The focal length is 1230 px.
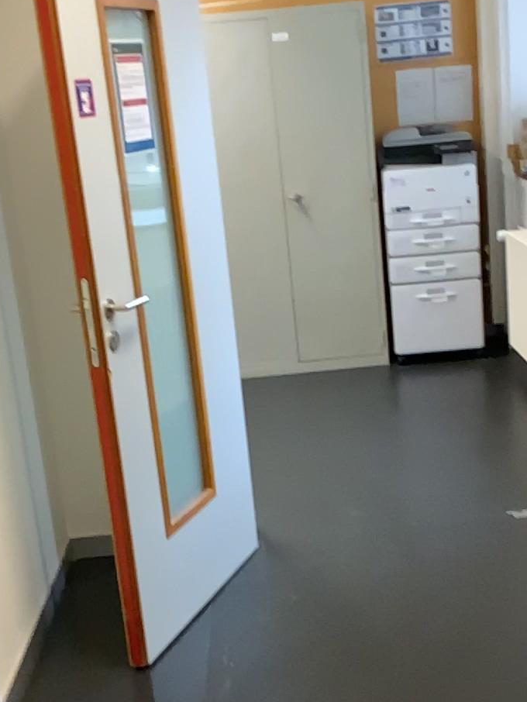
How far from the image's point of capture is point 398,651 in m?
3.31

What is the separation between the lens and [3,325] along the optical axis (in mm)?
3771

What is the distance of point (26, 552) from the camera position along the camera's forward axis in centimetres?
366

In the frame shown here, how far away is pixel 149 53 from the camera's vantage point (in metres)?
3.54

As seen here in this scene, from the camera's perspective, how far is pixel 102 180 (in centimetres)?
317

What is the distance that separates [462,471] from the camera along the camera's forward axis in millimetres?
4855

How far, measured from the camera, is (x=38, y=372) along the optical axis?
3928mm

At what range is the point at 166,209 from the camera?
3.73 metres

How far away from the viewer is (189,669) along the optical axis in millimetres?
3342

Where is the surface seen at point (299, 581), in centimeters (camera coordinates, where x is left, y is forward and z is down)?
(-11, 385, 73)
